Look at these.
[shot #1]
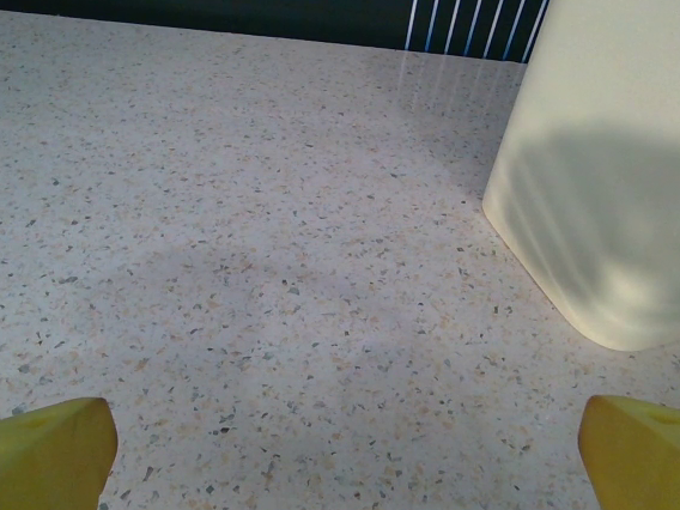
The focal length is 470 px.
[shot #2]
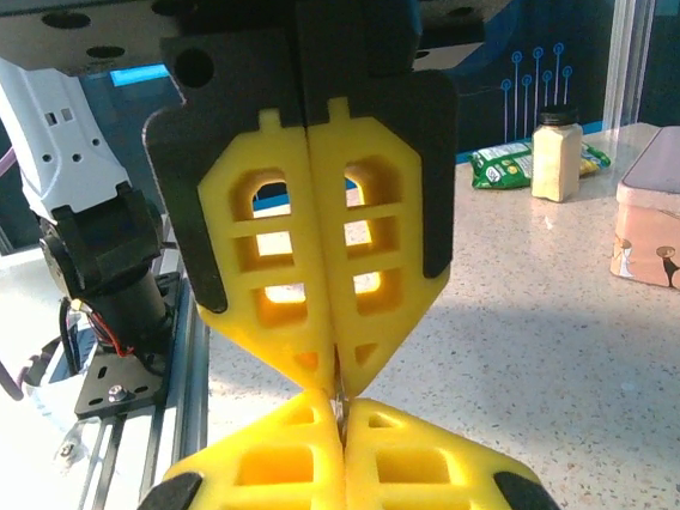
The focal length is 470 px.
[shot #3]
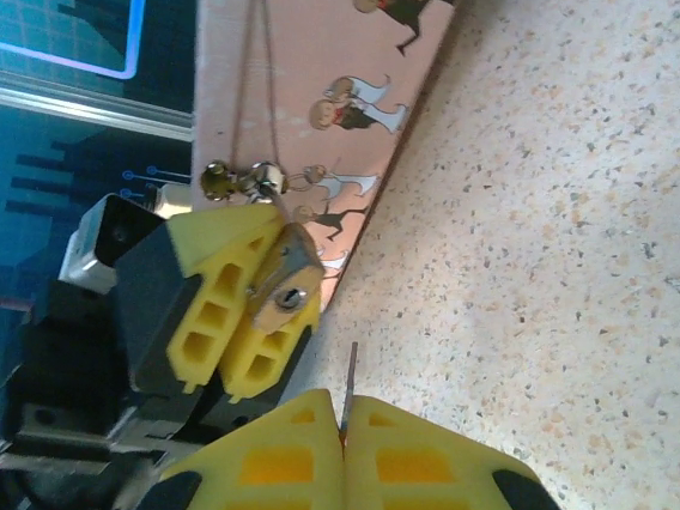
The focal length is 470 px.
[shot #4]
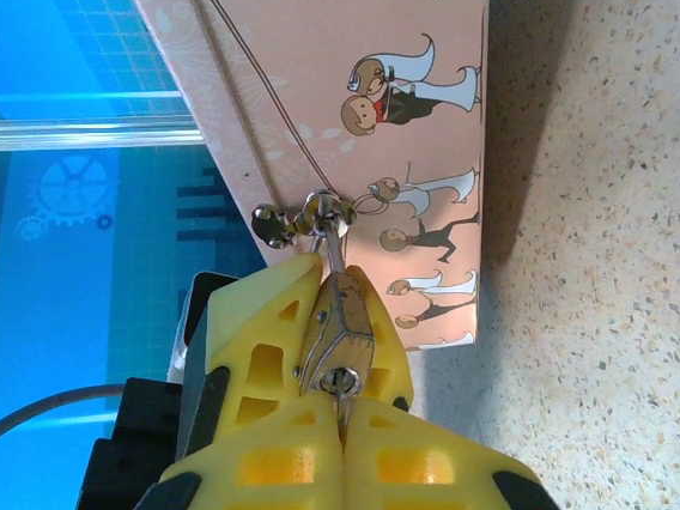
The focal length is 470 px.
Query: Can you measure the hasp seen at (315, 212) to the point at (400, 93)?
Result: ~1.8 inches
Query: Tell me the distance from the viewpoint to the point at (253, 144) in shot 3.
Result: ~7.2 inches
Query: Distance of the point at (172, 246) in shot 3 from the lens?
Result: ~6.1 inches
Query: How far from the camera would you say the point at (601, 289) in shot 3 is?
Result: ~5.4 inches
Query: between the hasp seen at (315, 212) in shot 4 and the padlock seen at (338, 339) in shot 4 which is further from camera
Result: the hasp
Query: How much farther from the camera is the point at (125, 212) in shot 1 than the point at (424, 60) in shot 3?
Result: 2.5 inches
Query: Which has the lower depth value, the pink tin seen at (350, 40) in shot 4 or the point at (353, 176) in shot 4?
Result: the pink tin seen at (350, 40) in shot 4
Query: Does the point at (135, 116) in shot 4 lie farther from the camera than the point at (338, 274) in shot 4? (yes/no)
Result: yes
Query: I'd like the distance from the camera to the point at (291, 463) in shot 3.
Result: ~2.9 inches
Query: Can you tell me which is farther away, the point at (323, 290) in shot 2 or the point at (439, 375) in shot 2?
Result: the point at (439, 375) in shot 2
